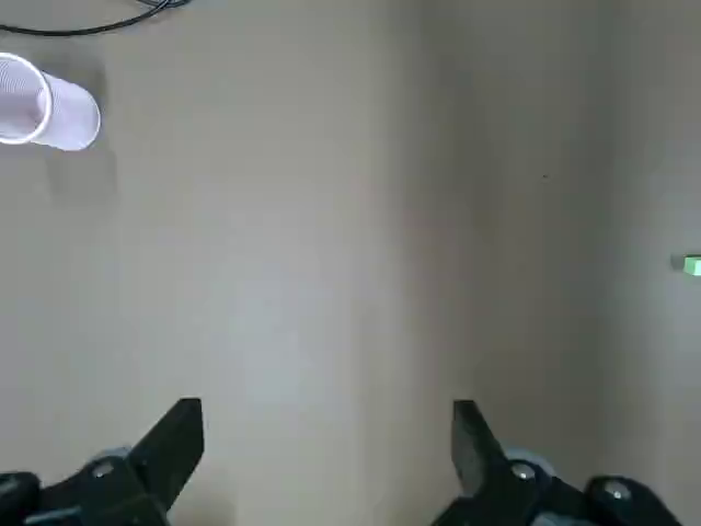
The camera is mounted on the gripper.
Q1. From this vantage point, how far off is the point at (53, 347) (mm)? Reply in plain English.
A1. Somewhere near 599 mm.

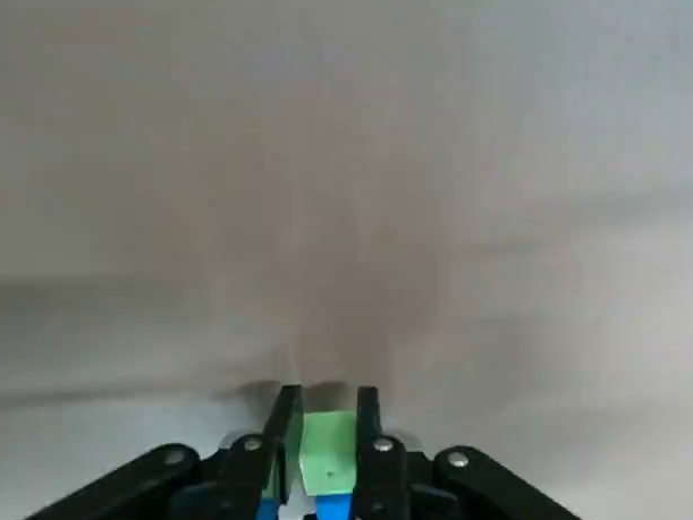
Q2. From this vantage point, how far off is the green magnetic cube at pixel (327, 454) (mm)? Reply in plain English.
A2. Somewhere near 137 mm.

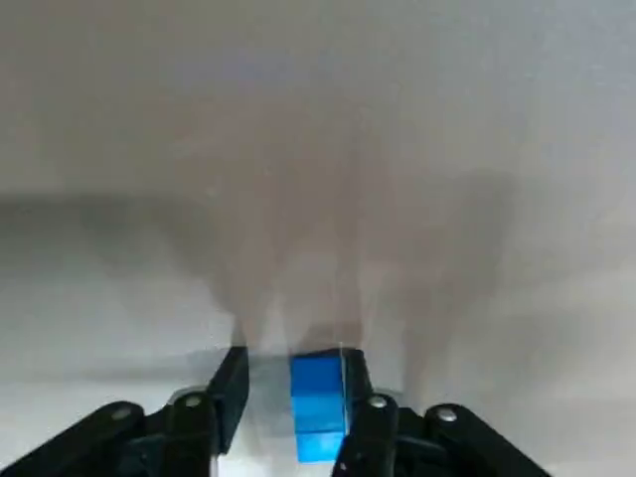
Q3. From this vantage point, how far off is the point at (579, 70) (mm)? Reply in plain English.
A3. Somewhere near 111 mm.

